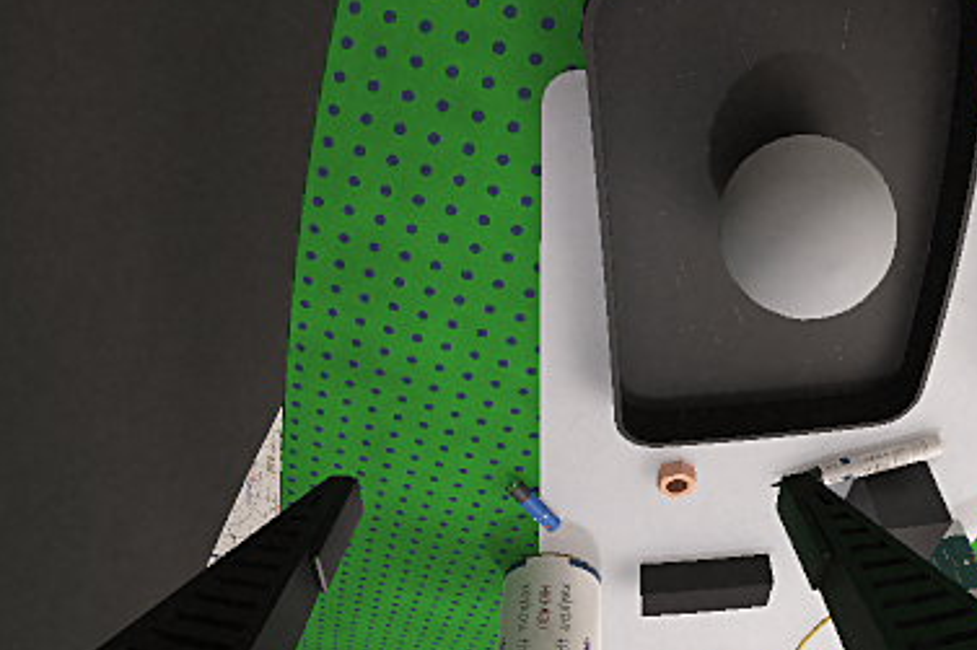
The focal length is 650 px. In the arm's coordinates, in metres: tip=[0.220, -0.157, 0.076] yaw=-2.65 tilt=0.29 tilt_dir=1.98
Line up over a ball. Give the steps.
Ball: pixel (807, 226)
Spot straight below the gripper: (579, 142)
Gap right in the image ≈ 0.073 m
Gap up in the image ≈ -0.002 m
Image right, in the arm's axes = (cos(yaw), sin(yaw)) = (cos(-2.65), sin(-2.65)) = (-0.882, -0.472)
Image up, in the arm's axes = (-sin(yaw), cos(yaw)) = (0.472, -0.882)
Move = gap right * image right + gap up * image up = 0.073 * (-0.882, -0.472) + (-0.002) * (0.472, -0.882) = (-0.065, -0.033) m
Target = tip + move = (0.220, -0.157) + (-0.065, -0.033) = (0.155, -0.190) m
Distance to move = sqrt((-0.065)^2 + (-0.033)^2) = 0.073 m
Lined up already (within 0.02 m)? 0.073 >= 0.02, so no
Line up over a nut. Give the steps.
Nut: pixel (677, 485)
Spot straight below the gripper: (579, 142)
Gap right in the image ≈ 0.057 m
Gap up in the image ≈ -0.197 m
Image right, in the arm's axes = (cos(yaw), sin(yaw)) = (cos(-2.65), sin(-2.65)) = (-0.882, -0.472)
Image up, in the arm's axes = (-sin(yaw), cos(yaw)) = (0.472, -0.882)
Move = gap right * image right + gap up * image up = 0.057 * (-0.882, -0.472) + (-0.197) * (0.472, -0.882) = (-0.143, 0.147) m
Target = tip + move = (0.220, -0.157) + (-0.143, 0.147) = (0.077, -0.010) m
Distance to move = sqrt((-0.143)^2 + 0.147^2) = 0.205 m
Lined up already (within 0.02 m)? 0.205 >= 0.02, so no
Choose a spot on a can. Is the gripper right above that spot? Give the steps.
Can: pixel (550, 622)
Spot straight below the gripper: (579, 142)
Gap right in the image ≈ -0.013 m
Gap up in the image ≈ -0.271 m
Image right, in the arm's axes = (cos(yaw), sin(yaw)) = (cos(-2.65), sin(-2.65)) = (-0.882, -0.472)
Image up, in the arm's axes = (-sin(yaw), cos(yaw)) = (0.472, -0.882)
Move = gap right * image right + gap up * image up = -0.013 * (-0.882, -0.472) + (-0.271) * (0.472, -0.882) = (-0.116, 0.245) m
Target = tip + move = (0.220, -0.157) + (-0.116, 0.245) = (0.104, 0.088) m
Distance to move = sqrt((-0.116)^2 + 0.245^2) = 0.271 m
Lined up (within 0.02 m)? 0.271 >= 0.02, so no
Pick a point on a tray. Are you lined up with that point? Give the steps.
Tray: pixel (734, 97)
Spot straight below the gripper: (579, 142)
Gap right in the image ≈ 0.059 m
Gap up in the image ≈ 0.021 m
Image right, in the arm's axes = (cos(yaw), sin(yaw)) = (cos(-2.65), sin(-2.65)) = (-0.882, -0.472)
Image up, in the arm's axes = (-sin(yaw), cos(yaw)) = (0.472, -0.882)
Move = gap right * image right + gap up * image up = 0.059 * (-0.882, -0.472) + 0.021 * (0.472, -0.882) = (-0.042, -0.046) m
Target = tip + move = (0.220, -0.157) + (-0.042, -0.046) = (0.178, -0.203) m
Distance to move = sqrt((-0.042)^2 + (-0.046)^2) = 0.062 m
Lined up (within 0.02 m)? 0.062 >= 0.02, so no
